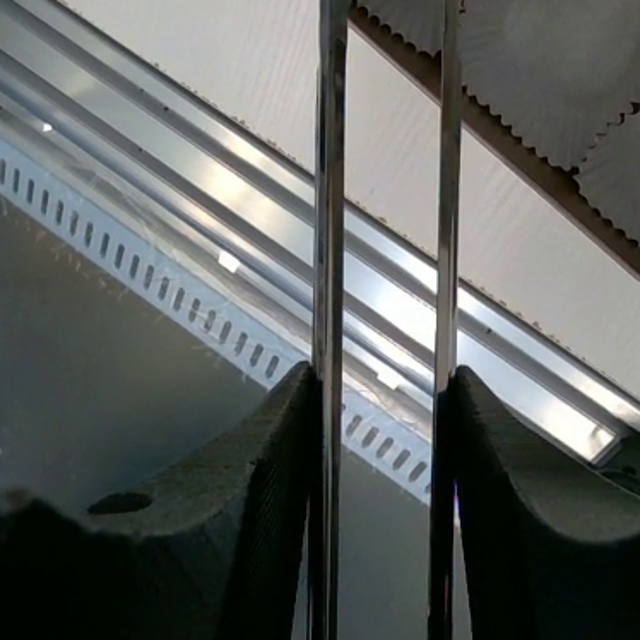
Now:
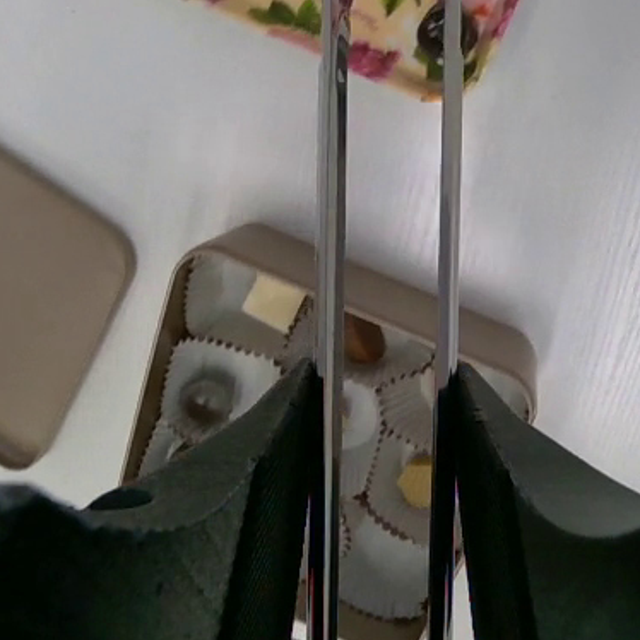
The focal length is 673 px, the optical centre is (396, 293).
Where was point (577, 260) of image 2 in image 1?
out of view
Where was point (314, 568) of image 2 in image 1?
on the gripper
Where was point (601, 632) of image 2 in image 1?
on the gripper
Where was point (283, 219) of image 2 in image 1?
out of view
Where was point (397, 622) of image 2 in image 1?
out of view
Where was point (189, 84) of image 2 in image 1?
out of view
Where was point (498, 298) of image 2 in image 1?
out of view
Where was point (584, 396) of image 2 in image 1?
out of view
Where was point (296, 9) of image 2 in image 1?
out of view
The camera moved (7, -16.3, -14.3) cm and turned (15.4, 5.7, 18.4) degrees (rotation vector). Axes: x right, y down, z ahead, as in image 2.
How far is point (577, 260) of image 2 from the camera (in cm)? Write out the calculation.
Same point in image 1: out of view, so can't triangulate
Estimated depth ≈ 33.7 cm
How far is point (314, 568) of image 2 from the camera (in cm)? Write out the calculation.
Same point in image 1: it moves with the camera, so can't triangulate
Estimated depth ≈ 11.5 cm
